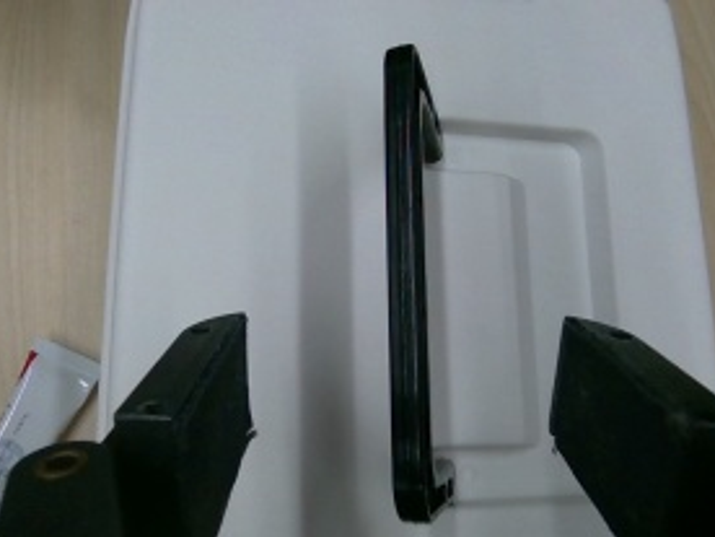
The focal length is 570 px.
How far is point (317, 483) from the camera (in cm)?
14.3
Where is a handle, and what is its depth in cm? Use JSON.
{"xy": [402, 260], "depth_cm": 12.1}
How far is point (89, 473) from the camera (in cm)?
6.3
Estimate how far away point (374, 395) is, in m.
0.150
